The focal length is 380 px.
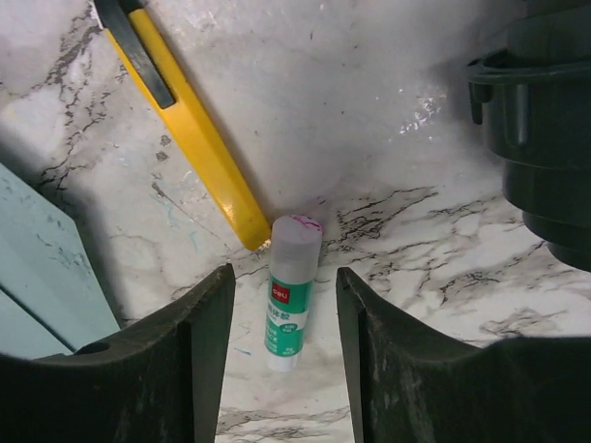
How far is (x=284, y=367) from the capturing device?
0.606 ft

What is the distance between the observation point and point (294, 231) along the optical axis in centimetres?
15.0

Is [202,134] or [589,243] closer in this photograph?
[589,243]

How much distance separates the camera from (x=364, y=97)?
129mm

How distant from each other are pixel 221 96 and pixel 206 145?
1.8 centimetres

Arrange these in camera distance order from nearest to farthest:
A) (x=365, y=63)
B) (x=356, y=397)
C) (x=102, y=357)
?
(x=102, y=357), (x=356, y=397), (x=365, y=63)

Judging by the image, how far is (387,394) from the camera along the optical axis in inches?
2.61

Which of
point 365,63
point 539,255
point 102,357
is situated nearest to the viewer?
point 102,357

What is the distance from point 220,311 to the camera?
125 millimetres

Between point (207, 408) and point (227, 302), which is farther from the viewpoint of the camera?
point (227, 302)

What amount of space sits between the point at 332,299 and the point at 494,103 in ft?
0.39

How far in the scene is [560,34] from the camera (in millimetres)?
70

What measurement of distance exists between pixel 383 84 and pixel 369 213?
5.0 centimetres

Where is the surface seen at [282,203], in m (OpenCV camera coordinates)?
(-0.005, -0.007, 0.156)

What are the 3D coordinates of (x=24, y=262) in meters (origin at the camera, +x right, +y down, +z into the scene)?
(-0.139, 0.021, 0.193)

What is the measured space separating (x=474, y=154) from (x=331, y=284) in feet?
0.27

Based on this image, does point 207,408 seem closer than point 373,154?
Yes

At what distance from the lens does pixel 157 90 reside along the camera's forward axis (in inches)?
4.99

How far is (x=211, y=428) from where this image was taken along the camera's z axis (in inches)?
4.39

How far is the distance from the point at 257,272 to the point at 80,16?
0.12 metres

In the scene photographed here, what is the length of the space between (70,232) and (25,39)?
7.8 cm

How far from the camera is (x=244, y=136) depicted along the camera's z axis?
0.14 meters

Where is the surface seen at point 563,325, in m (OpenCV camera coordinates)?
(0.125, 0.048, 0.173)
